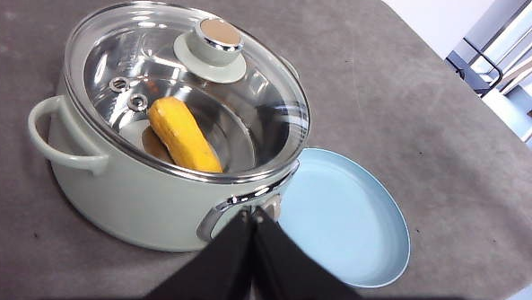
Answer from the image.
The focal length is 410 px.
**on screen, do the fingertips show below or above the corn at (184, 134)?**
below

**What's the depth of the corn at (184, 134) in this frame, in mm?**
404 mm

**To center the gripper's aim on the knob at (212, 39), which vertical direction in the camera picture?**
up

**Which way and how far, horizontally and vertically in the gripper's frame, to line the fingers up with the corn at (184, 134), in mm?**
67 mm to the left / 67 mm down

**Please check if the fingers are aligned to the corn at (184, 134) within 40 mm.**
nope

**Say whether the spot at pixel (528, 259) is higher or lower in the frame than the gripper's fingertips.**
lower

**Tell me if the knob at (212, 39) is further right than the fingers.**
nope

